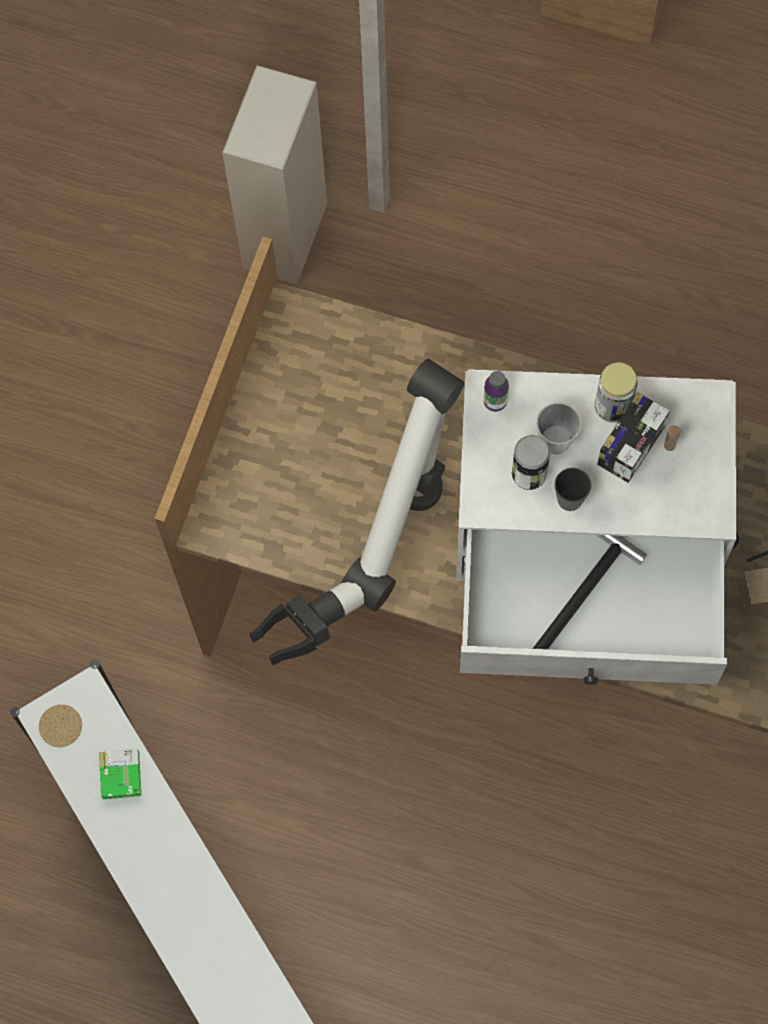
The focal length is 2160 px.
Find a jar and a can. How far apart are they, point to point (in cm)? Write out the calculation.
Jar: at (615, 391), depth ≈ 396.0 cm
Can: at (530, 462), depth ≈ 393.4 cm
Difference in the image plane ≈ 20.5 cm
Depth difference = 396.0 - 393.4 = 2.6 cm
Straight-line distance = sqrt(difference in the image plane^2 + depth difference^2) = sqrt(20.5^2 + 2.6^2) = 20.7 cm
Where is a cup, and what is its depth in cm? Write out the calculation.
Location: (572, 488)
Opposite edges: (572, 467), (572, 510)
Span in pixels = 510 - 467 = 43 px
Actual span ≈ 8.0 cm
Depth = focal length * actual span / span in pixels = 2160 * 8.0 / 43 = 401.9 cm
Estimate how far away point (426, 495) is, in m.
4.361
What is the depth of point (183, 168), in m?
5.564
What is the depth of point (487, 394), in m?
4.037
